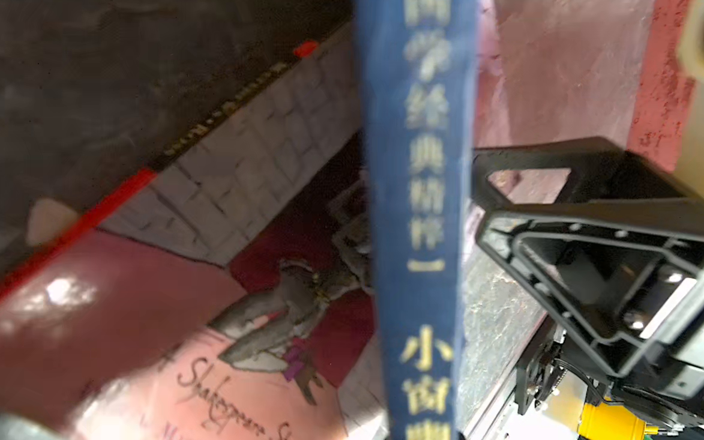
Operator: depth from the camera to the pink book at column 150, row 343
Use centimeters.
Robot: 10
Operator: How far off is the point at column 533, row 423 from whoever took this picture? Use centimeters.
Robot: 45
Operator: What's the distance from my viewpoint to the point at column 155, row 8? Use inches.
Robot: 4
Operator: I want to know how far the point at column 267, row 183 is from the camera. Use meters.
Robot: 0.12
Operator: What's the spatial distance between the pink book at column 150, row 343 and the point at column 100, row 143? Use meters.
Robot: 0.04
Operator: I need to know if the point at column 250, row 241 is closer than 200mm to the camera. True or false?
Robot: true
